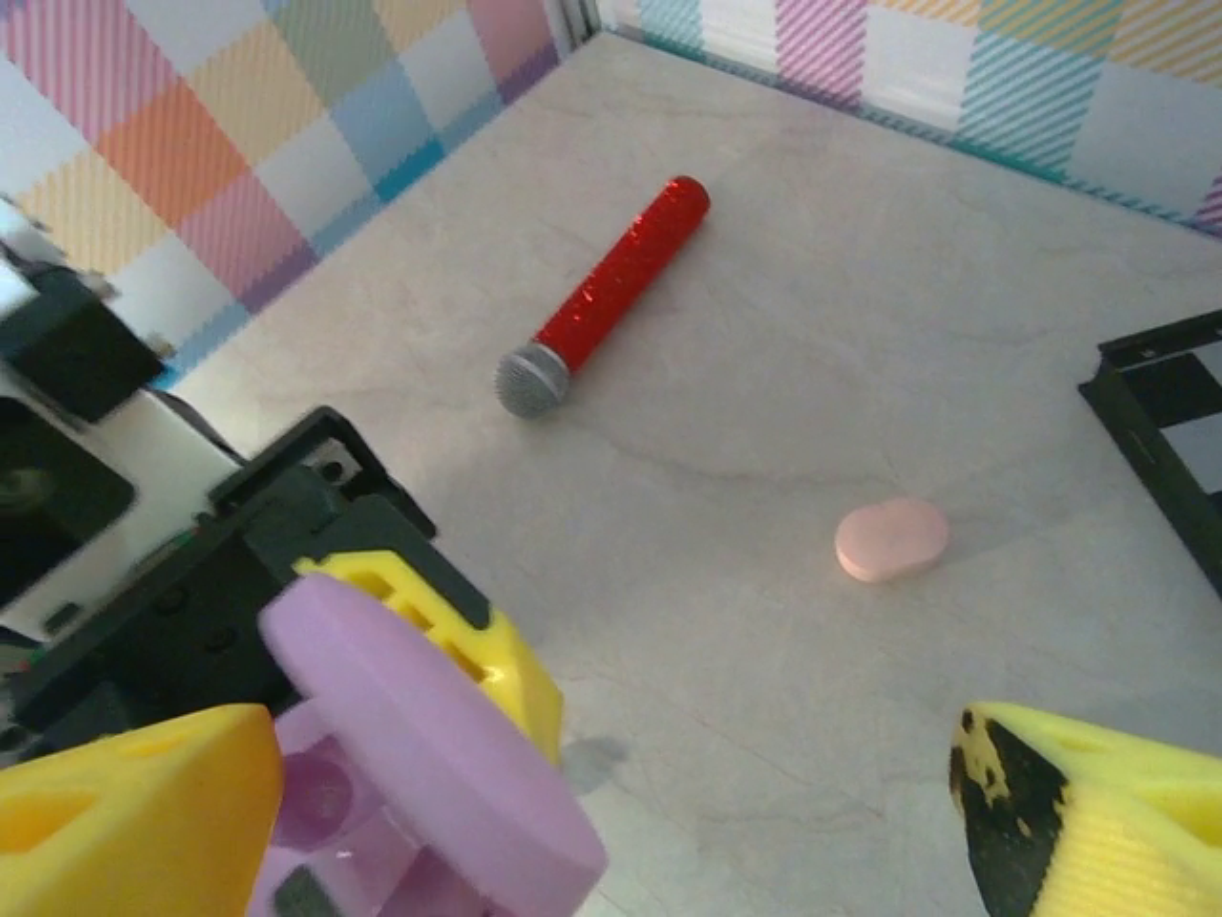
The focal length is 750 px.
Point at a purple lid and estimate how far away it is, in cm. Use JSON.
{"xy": [428, 746], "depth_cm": 9.0}
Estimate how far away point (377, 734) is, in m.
0.091
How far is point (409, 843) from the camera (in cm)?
11.0
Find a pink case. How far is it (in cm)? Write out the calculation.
Pixel: (892, 539)
Endpoints: (837, 554), (948, 523)
Span in pixels = √((948 - 837)² + (554 - 523)²) = 115 px
Physical span ≈ 6.1 cm
Distance = focal length · physical span / span in pixels = 750 · 6.1 / 115 = 39.8 cm
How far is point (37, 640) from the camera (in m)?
0.156
